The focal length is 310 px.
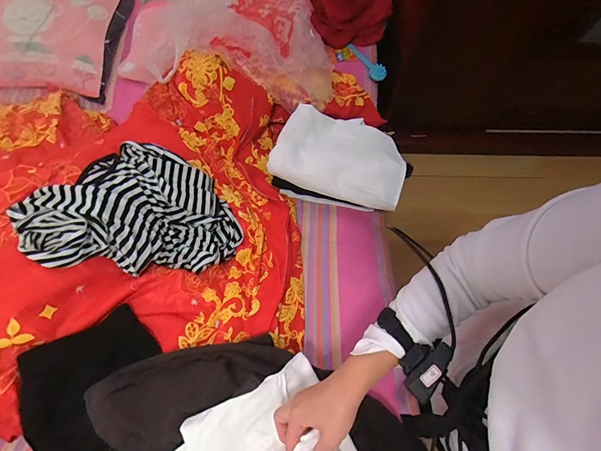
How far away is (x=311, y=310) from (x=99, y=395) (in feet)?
1.41

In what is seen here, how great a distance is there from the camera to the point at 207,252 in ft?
2.48

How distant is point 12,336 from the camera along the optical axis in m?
0.59

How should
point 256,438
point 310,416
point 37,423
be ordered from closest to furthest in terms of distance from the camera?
point 310,416
point 256,438
point 37,423

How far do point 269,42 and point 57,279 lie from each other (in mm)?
767

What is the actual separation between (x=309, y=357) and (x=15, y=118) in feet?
3.64

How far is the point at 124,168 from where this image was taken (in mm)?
758

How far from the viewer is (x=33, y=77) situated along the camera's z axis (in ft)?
3.49

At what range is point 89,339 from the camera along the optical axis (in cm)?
64.0

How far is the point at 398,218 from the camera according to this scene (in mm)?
1438

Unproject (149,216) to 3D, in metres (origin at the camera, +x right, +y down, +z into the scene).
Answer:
(-0.359, -0.022, 0.750)

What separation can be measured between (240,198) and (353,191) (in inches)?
12.57

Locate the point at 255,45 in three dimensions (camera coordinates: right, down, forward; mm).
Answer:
(-122, -493, 861)

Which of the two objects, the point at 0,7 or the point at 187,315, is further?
the point at 0,7

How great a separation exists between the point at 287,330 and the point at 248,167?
486 mm

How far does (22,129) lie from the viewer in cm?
94.3

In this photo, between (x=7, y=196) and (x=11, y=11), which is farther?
(x=11, y=11)

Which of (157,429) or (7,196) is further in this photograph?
(7,196)

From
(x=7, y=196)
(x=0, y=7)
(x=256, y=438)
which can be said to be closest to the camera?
(x=256, y=438)

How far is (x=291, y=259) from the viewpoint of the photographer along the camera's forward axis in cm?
78.2

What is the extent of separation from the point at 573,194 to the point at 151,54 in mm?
1019

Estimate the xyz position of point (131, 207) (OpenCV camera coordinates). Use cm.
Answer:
(-39.0, -4.2, 72.6)

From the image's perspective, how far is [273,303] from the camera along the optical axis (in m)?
0.68
